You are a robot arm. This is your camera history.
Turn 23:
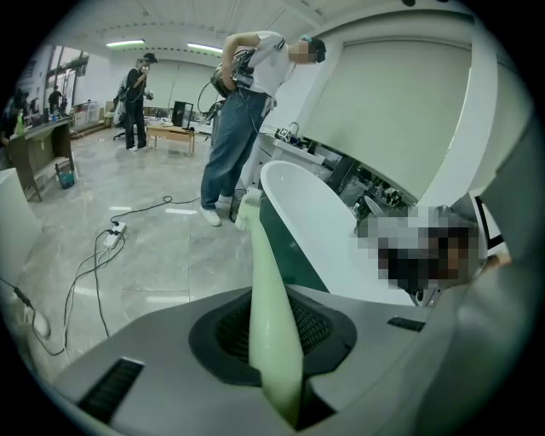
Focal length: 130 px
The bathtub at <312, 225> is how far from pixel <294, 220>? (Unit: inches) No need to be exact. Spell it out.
six inches
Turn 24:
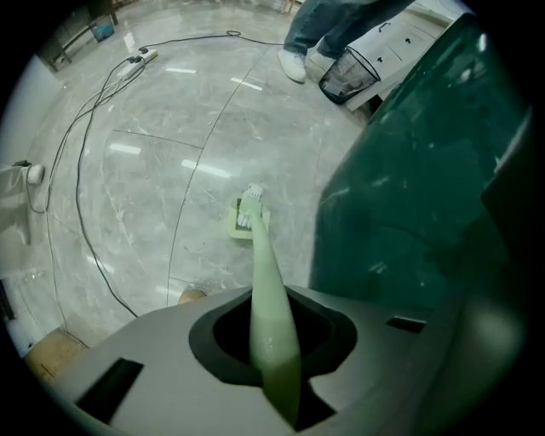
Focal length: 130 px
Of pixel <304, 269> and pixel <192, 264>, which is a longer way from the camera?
pixel <304, 269>
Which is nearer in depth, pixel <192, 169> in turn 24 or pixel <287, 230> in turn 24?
pixel <192, 169> in turn 24
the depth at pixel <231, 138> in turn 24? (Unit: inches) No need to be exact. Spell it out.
fourteen inches
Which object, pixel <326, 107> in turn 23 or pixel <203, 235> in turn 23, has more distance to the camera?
pixel <326, 107> in turn 23
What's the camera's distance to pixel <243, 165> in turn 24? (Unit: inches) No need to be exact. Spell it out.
fifteen inches
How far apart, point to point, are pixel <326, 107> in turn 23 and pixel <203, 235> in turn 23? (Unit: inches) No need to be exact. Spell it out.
seventy-four inches
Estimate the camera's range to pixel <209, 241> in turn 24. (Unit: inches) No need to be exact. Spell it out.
fourteen inches
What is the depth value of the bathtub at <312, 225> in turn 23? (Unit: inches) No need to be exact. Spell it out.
thirty-nine inches
